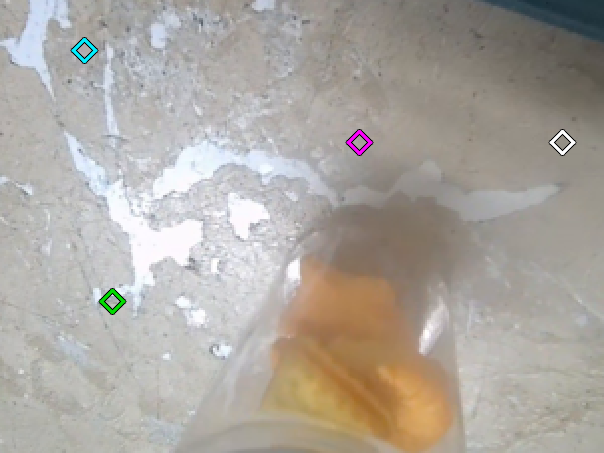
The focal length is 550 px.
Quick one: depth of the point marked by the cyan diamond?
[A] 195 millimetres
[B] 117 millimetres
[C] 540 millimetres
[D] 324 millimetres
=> A
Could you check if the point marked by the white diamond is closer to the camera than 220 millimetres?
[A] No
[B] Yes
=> B
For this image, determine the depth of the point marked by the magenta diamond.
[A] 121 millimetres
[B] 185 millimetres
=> B
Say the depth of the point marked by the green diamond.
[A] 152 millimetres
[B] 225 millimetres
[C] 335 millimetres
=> B
